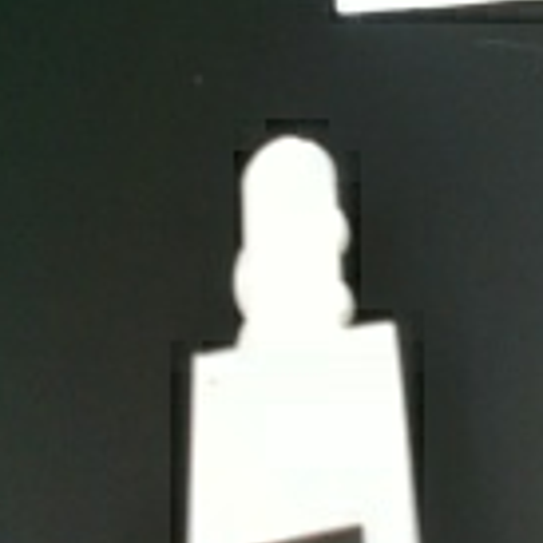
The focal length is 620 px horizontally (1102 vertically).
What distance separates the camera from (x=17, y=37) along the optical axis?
0.670ft

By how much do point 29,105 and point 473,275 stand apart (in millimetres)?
129

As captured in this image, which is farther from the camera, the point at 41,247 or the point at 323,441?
the point at 41,247

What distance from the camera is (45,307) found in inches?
6.43

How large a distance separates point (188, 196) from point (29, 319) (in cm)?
4.3

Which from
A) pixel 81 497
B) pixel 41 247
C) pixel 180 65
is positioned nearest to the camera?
pixel 81 497

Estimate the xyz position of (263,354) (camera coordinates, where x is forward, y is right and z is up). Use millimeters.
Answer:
(111, -1, -8)

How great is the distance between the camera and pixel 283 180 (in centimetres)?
13.0

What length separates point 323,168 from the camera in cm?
13.1

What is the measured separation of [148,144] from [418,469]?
92 mm

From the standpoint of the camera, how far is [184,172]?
0.176 meters

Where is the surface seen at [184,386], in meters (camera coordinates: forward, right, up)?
(0.150, -0.020, -0.015)

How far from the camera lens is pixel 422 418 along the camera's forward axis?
0.460 ft

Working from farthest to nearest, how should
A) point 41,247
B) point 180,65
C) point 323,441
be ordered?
point 180,65
point 41,247
point 323,441

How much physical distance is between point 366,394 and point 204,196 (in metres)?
0.079

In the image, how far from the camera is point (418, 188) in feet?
0.545

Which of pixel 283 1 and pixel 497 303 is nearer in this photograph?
pixel 497 303

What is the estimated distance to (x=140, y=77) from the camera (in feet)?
0.632

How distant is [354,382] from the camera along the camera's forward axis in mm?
106

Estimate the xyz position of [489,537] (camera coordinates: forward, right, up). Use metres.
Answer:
(0.128, 0.046, -0.032)

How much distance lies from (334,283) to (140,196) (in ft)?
0.230

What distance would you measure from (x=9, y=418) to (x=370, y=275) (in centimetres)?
8.7

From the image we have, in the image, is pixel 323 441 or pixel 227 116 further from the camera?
pixel 227 116
